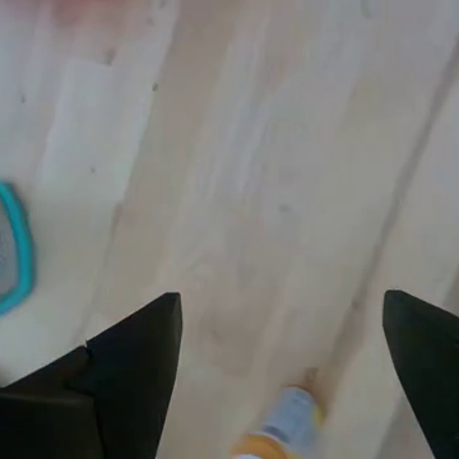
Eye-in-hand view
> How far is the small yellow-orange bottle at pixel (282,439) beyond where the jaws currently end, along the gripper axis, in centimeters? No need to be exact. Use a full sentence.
To be level with the small yellow-orange bottle at pixel (282,439), the gripper must still advance 8cm.
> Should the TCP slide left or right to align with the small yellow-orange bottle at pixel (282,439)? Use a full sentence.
To line up with the small yellow-orange bottle at pixel (282,439), the gripper must shift right.
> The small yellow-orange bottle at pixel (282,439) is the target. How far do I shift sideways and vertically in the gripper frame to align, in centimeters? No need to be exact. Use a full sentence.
In the gripper frame, pointing the fingers straight at the small yellow-orange bottle at pixel (282,439) calls for a shift of 1cm right and 13cm down.
